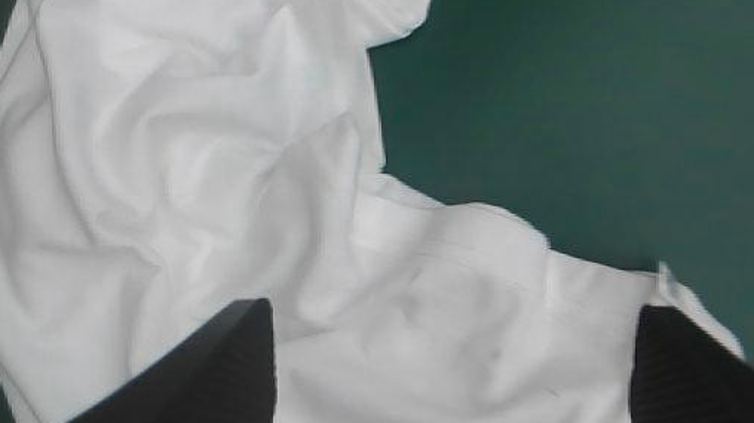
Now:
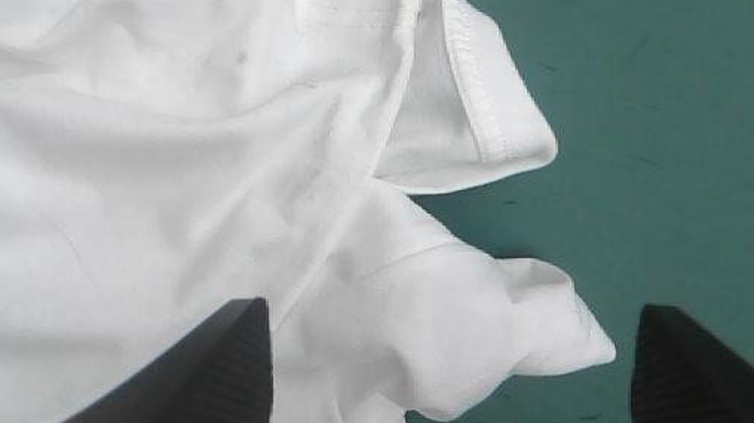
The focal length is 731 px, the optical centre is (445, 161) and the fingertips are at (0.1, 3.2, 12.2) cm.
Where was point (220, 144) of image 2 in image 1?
out of view
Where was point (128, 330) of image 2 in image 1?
out of view
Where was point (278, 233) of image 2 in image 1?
out of view
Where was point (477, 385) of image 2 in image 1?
out of view
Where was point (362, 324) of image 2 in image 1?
out of view
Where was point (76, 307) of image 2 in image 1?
out of view
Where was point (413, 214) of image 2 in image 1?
out of view
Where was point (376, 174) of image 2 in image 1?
out of view
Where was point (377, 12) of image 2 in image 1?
[623, 317]
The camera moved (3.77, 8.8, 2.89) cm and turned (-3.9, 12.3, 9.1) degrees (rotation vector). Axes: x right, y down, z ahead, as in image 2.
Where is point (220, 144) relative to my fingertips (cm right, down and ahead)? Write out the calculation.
Same point in image 1: out of view, so can't triangulate
Depth by eye ≈ 23.8 cm
Right of the camera = (x - centre x) × depth / focal length = (220 - 445) × 23.8 / 731 = -7.3 cm
Down from the camera = (y - centre y) × depth / focal length = (144 - 161) × 23.8 / 731 = -0.6 cm
Offset = (right, down, depth) - fingertips = (-7.3, -0.6, 23.8) - (0.1, 3.2, 12.2) = (-7.4, -3.8, 11.6) cm
Would the fingertips close on that exact spot? no
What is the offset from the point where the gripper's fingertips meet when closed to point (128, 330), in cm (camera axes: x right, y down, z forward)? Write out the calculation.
Same point in image 1: out of view, so can't triangulate
Depth by eye ≈ 24.0 cm
Right of the camera = (x - centre x) × depth / focal length = (128 - 445) × 24.0 / 731 = -10.4 cm
Down from the camera = (y - centre y) × depth / focal length = (330 - 161) × 24.0 / 731 = 5.5 cm
Offset = (right, down, depth) - fingertips = (-10.4, 5.5, 24.0) - (0.1, 3.2, 12.2) = (-10.5, 2.3, 11.8) cm
Would the fingertips close on that exact spot? no
